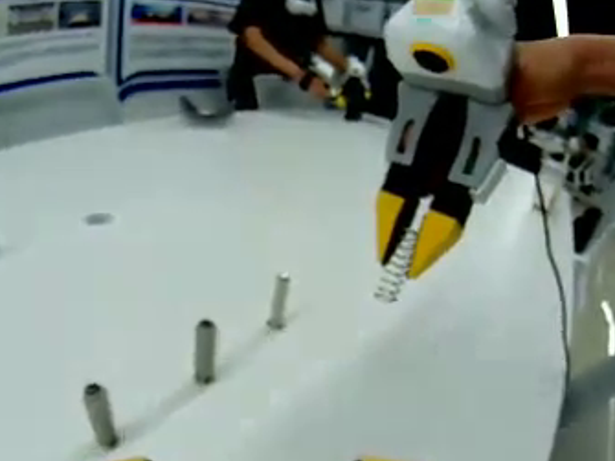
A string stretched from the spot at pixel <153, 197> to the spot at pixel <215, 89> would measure 230.4 centimetres.
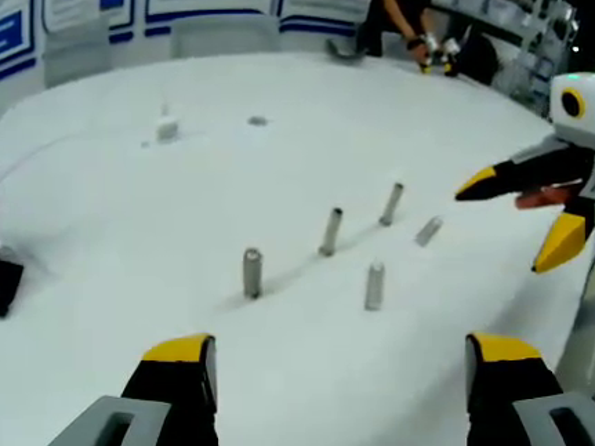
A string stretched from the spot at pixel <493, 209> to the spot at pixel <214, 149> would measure 46.3 centimetres.
